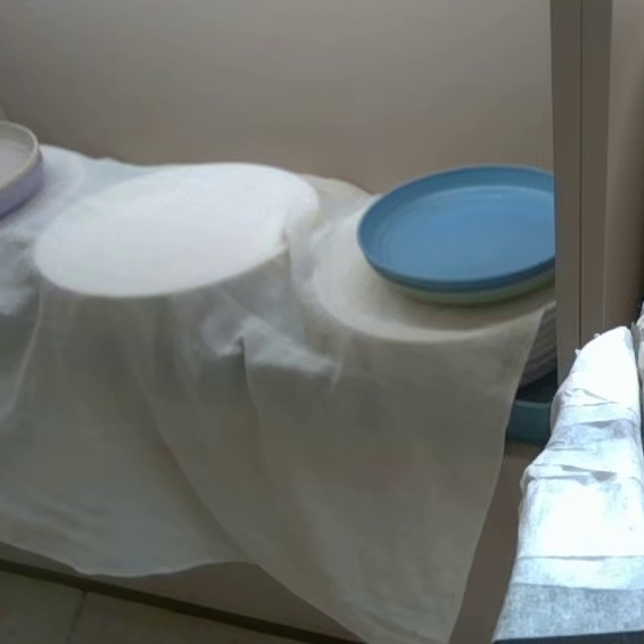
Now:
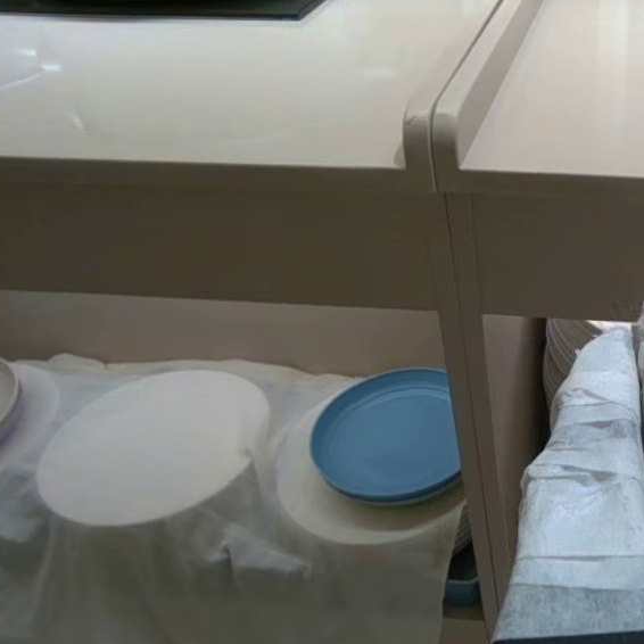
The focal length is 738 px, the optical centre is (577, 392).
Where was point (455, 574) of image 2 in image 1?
[527, 394]
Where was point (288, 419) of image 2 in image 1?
[339, 214]
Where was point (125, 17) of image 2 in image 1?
out of view
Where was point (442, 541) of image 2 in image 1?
[513, 347]
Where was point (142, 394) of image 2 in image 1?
[177, 180]
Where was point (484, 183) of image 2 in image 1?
out of view
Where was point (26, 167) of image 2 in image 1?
out of view
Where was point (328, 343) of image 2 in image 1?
[399, 148]
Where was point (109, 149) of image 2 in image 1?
out of view
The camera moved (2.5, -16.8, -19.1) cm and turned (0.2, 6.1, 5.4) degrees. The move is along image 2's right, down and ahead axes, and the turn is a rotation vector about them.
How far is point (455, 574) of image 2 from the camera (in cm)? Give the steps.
In image 1: (527, 394)
Lens distortion: small
Without the rotation = (527, 394) rotated by (-0.2, -6.1, -5.4) degrees = (448, 405)
Shift in y = 405 - 574 = -169 px
Pixels from centre = 405 - 392 = 13 px
Depth = (focal length * move down - pixels from centre * move ahead) / shift = (738 * (-16.8) - 13 * (-19.1)) / (-169) = (-12398.4 - (-248.3)) / (-169) = -12150.1 / (-169) = 71.9 cm
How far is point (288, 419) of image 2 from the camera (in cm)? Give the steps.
In image 1: (339, 214)
Lens distortion: small
Without the rotation = (339, 214) rotated by (-0.2, -6.1, -5.4) degrees = (233, 237)
Shift in y = 237 - 419 = -182 px
Pixels from centre = 237 - 392 = -155 px
Depth = (focal length * move down - pixels from centre * move ahead) / shift = (738 * (-16.8) - (-155) * (-19.1)) / (-182) = (-12398.4 - 2960.5) / (-182) = -15358.9 / (-182) = 84.4 cm
